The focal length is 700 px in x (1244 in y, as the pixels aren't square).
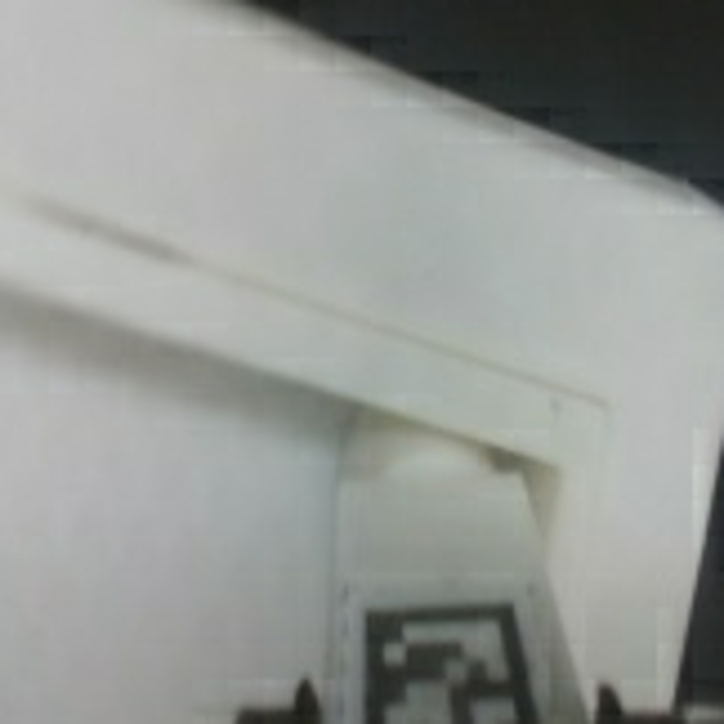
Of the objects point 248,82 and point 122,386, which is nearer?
point 248,82

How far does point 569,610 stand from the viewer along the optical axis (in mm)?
120

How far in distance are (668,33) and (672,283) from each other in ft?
0.116

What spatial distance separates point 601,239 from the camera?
0.111 metres

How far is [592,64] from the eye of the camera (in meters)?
0.133

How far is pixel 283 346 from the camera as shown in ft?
0.373

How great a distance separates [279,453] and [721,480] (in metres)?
0.094

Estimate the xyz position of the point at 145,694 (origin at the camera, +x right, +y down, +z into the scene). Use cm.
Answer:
(-4.6, 4.0, 15.3)

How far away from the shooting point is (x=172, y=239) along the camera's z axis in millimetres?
111

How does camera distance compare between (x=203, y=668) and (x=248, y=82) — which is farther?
(x=203, y=668)

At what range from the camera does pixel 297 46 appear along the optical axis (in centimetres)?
10.7

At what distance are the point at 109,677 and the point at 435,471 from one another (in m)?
0.079

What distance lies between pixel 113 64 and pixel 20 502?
0.212 ft

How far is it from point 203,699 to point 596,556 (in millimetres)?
85

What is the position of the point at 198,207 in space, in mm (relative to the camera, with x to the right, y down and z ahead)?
(-25, -13, 110)

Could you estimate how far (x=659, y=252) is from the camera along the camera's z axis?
0.364 feet

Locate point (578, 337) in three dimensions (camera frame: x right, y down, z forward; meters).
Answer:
(0.035, -0.002, 0.113)

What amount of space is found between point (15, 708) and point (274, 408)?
0.066 m

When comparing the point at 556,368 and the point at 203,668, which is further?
the point at 203,668

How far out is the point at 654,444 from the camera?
0.379ft

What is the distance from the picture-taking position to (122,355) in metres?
0.141
